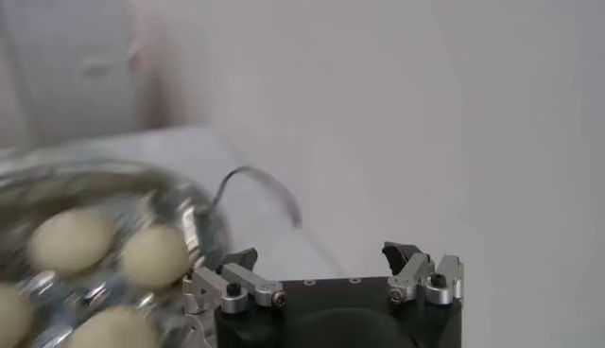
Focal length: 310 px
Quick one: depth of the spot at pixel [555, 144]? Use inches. In camera coordinates, the spot at pixel [555, 144] has a depth of 11 inches.
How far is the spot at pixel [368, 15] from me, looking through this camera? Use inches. Looking through the camera, the spot at pixel [368, 15] is about 16 inches away.
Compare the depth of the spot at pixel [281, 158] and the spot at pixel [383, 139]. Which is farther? In this photo, of the spot at pixel [281, 158] and the spot at pixel [383, 139], the more distant one is the spot at pixel [281, 158].
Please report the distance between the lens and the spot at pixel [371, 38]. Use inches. From where the picture was taken, the spot at pixel [371, 38] is about 16 inches away.
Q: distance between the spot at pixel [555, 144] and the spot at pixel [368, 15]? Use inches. Between the spot at pixel [555, 144] and the spot at pixel [368, 15], the distance is 10 inches.
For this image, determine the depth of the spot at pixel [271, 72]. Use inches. The camera is separated from the spot at pixel [271, 72] by 24 inches.
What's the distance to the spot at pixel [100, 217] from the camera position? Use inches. Measured from the camera, the spot at pixel [100, 217] is 16 inches away.
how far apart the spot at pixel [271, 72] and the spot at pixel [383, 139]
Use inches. A string stretched from the spot at pixel [271, 72] to the spot at pixel [383, 139] would measure 12 inches.
